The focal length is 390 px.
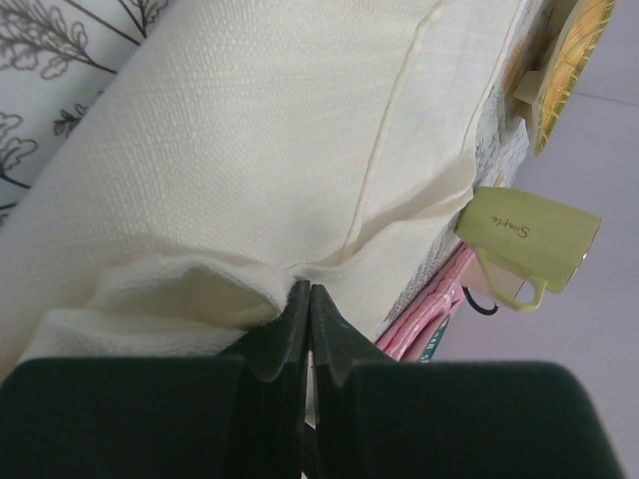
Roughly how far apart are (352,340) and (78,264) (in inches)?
2.28

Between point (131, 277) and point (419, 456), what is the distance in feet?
0.21

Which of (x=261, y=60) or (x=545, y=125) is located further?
(x=545, y=125)

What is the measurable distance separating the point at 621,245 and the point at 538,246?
49.5cm

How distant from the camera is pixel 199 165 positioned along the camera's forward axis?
0.09 m

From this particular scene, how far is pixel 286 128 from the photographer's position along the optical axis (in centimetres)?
10.8

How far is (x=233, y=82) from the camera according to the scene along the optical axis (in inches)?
3.37

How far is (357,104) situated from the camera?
0.14 metres

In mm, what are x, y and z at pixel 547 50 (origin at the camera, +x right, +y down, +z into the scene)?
(215, -175, 352)

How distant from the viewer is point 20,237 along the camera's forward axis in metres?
0.06

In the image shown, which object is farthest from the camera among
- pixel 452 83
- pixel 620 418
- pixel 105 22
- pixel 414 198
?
pixel 620 418

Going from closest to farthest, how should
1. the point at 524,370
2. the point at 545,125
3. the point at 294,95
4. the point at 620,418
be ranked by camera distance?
1. the point at 524,370
2. the point at 294,95
3. the point at 545,125
4. the point at 620,418

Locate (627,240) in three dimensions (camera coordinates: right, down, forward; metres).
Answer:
(0.568, -0.004, 0.695)

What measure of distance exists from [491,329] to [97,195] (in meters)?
0.85

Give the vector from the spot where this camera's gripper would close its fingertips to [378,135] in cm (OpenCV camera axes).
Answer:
(2.9, -6.2, 0.9)

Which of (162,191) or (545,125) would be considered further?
(545,125)

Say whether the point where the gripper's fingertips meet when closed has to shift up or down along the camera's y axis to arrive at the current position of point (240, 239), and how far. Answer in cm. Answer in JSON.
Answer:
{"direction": "up", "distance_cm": 1.9}

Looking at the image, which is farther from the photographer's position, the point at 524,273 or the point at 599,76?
the point at 599,76

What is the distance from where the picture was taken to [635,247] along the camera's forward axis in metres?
0.69

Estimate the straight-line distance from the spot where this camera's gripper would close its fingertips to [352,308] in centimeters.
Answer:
7.1

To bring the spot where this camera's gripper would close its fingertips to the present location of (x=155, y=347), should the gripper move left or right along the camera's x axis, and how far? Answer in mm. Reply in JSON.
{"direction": "left", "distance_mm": 30}

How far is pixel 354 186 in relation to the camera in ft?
0.52

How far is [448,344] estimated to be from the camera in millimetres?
830

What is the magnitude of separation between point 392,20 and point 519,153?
572 mm

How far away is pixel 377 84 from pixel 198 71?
0.09m

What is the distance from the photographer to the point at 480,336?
802 millimetres

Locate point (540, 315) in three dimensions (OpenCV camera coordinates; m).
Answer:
(0.445, 0.141, 0.753)
